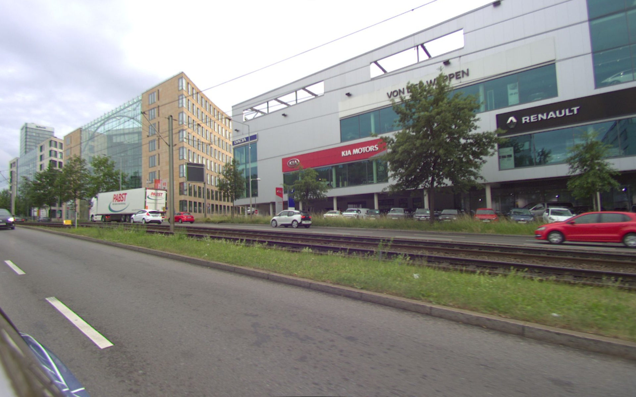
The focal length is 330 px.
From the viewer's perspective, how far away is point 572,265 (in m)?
8.07

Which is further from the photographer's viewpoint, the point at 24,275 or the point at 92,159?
the point at 92,159

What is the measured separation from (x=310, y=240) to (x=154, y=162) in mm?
66330

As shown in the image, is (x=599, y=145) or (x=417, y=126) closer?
(x=599, y=145)

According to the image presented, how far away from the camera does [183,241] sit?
11703mm

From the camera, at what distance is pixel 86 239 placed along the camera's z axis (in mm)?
14755

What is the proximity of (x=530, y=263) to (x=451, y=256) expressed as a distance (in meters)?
2.23

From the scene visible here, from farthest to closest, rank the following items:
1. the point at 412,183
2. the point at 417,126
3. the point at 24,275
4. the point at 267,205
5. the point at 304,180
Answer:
1. the point at 267,205
2. the point at 304,180
3. the point at 412,183
4. the point at 417,126
5. the point at 24,275

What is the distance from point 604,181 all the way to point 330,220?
746 inches

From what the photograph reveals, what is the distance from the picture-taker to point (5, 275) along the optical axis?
24.2 feet

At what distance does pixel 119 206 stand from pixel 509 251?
43739 mm

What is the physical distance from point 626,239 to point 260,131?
45.5 m

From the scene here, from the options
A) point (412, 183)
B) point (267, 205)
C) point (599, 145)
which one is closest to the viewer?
point (599, 145)

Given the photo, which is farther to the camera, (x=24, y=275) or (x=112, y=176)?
(x=112, y=176)

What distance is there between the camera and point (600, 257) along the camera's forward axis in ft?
31.1

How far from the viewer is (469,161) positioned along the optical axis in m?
22.5

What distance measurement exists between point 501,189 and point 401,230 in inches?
816

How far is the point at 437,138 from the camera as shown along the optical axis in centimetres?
2232

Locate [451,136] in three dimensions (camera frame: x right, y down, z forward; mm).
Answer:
(9691, -4128, 23053)

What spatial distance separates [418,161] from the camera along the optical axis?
25018 mm

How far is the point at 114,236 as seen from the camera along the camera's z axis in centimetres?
1431

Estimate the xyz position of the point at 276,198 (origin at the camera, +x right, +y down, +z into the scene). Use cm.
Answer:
(-483, 7, 4323)

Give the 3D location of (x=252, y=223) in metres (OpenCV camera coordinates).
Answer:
(-6.59, 2.75, 35.98)
